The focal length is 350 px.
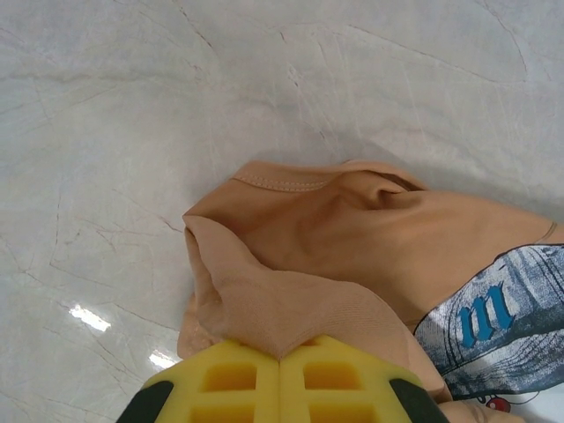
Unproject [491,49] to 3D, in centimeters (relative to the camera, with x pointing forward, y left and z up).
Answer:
(21.0, -13.2, 10.0)

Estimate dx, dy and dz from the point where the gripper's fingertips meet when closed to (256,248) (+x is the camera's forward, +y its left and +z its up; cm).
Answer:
(10.1, 1.2, 1.5)

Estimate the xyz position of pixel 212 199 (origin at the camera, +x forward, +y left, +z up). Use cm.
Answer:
(18.8, 3.5, 0.7)

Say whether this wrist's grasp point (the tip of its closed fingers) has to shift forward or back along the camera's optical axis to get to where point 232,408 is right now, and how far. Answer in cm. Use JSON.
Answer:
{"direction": "back", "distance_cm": 3.5}

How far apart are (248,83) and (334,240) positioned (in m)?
0.100

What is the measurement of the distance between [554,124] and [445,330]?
149 millimetres

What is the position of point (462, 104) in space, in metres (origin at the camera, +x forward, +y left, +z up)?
(0.210, -0.113, 0.066)

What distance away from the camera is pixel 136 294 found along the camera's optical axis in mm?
190

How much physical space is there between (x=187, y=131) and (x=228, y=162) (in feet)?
0.092

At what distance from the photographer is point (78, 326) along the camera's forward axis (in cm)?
18.7

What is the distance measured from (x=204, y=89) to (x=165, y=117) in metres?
0.027

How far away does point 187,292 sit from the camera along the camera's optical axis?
0.194 m

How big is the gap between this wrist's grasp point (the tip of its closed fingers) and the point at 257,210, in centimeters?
10.6

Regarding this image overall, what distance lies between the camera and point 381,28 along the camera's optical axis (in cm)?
20.1

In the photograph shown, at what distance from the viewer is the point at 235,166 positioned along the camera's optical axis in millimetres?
194

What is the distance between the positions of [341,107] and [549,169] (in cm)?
14.3

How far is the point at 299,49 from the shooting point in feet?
0.640

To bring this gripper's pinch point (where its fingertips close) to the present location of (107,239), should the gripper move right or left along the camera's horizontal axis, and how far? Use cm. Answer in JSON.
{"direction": "left", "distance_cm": 9.3}

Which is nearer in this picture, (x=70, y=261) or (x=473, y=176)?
(x=70, y=261)

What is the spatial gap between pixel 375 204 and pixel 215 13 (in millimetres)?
139

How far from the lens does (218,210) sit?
187mm

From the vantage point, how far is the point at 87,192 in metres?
0.184

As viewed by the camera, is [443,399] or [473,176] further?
[473,176]

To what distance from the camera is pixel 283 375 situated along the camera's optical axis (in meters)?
0.065
